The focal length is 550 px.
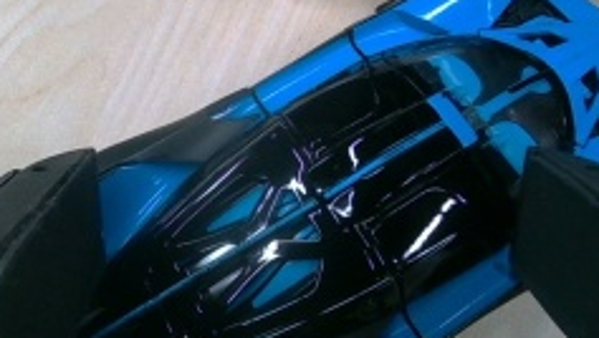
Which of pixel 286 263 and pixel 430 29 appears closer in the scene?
pixel 286 263

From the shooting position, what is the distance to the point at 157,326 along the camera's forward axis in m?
0.092

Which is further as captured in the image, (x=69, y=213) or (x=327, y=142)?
(x=327, y=142)

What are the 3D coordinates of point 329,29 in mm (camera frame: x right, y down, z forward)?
(8, -38, 149)

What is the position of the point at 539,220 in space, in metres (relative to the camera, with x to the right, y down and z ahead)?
(0.036, 0.008, 0.087)

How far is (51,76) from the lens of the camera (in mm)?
140

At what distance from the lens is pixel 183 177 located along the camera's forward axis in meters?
0.103

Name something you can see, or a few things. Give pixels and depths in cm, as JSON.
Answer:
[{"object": "blue toy car", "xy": [377, 182], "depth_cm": 9.7}]

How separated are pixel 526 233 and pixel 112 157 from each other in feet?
0.245

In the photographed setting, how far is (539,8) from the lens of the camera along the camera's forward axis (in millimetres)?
130

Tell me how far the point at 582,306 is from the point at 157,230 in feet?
0.224

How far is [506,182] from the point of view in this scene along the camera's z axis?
102 mm

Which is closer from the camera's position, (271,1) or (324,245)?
(324,245)

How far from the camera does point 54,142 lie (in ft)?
0.438

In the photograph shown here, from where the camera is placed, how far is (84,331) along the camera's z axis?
0.277 ft

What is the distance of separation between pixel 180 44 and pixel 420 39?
0.209 ft

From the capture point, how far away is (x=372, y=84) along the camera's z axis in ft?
0.355

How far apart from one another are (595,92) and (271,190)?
75 mm
